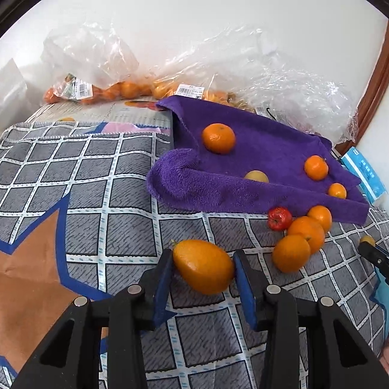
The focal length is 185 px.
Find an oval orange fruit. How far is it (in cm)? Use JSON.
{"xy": [203, 266], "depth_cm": 10.1}
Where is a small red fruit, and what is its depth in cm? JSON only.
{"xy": [280, 218], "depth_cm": 15.9}
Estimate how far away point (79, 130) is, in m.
0.190
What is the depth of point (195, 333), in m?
0.091
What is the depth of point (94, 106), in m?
0.242
